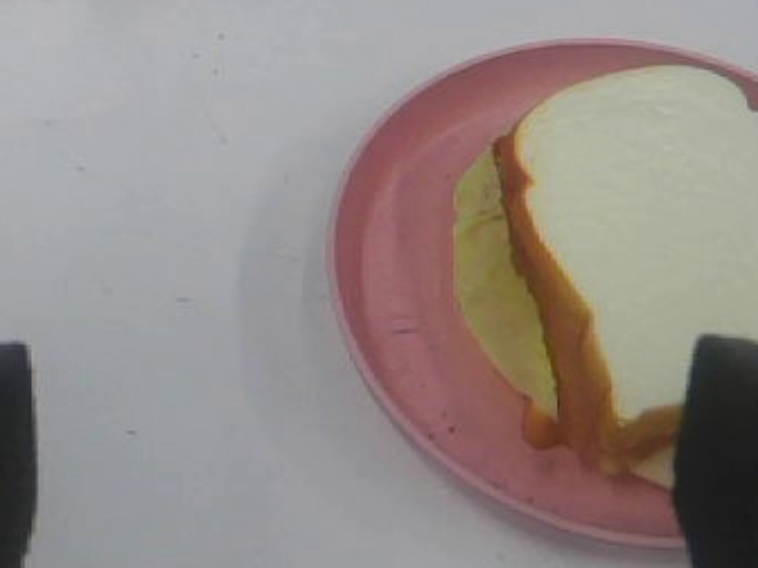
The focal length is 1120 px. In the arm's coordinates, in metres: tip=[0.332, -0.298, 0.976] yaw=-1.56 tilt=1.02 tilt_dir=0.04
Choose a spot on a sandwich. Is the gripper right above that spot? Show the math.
Sandwich: at (695, 226)
Where the gripper would land: below the image
Offset right in the image: about 0.112 m
Offset up in the image: about 0.155 m
Image right, in the arm's axes = (cos(yaw), sin(yaw)) = (cos(-1.56), sin(-1.56)) = (0.011, -1.000)
Image up, in the arm's axes = (-sin(yaw), cos(yaw)) = (1.000, 0.011)
Move = offset right * image right + offset up * image up = 0.112 * (0.011, -1.000) + 0.155 * (1.000, 0.011) = (0.156, -0.110) m
New position = tip + move = (0.332, -0.298) + (0.156, -0.110) = (0.488, -0.408) m
Distance to move = sqrt(0.156^2 + (-0.110)^2) = 0.191 m
Lined up (within 0.02 m)? 0.191 >= 0.02, so no
